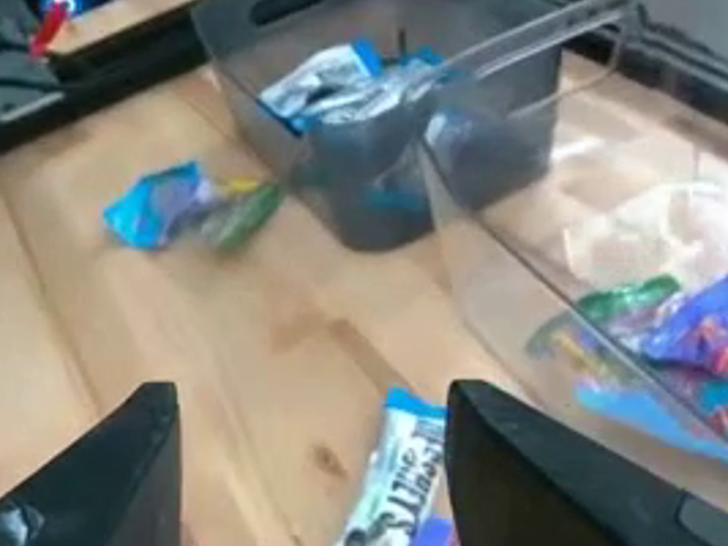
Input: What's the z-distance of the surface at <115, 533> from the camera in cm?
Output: 6.5 centimetres
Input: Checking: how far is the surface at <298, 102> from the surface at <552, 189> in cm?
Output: 16.4 centimetres
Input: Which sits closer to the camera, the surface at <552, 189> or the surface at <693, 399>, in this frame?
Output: the surface at <693, 399>
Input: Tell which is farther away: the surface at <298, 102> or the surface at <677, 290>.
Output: the surface at <298, 102>
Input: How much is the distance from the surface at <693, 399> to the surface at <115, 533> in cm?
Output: 30.0 centimetres
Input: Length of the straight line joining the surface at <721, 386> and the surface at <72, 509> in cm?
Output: 30.4 centimetres
